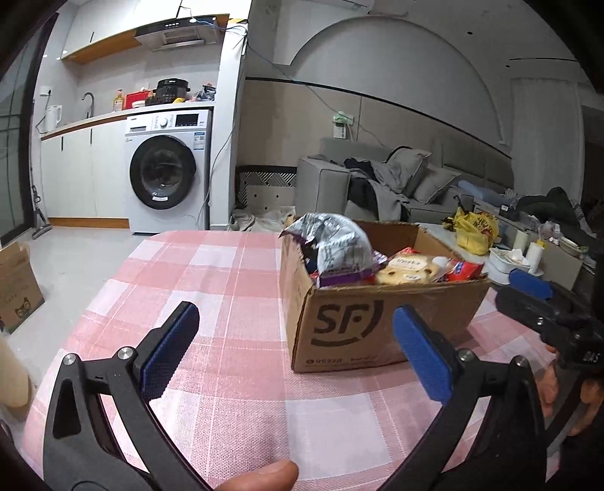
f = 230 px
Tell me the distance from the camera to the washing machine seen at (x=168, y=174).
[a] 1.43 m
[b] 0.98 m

a

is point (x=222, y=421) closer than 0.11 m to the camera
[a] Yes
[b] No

b

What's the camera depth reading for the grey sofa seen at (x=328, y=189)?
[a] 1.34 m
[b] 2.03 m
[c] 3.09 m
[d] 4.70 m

a

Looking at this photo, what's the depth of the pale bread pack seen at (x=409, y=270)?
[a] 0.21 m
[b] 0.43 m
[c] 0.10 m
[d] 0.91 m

a

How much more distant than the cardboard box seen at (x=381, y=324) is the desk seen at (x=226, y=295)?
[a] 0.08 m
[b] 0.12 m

b

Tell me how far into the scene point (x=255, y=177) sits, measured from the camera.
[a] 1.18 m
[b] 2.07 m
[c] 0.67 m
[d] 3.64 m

b

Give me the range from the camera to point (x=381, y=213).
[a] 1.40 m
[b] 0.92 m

a

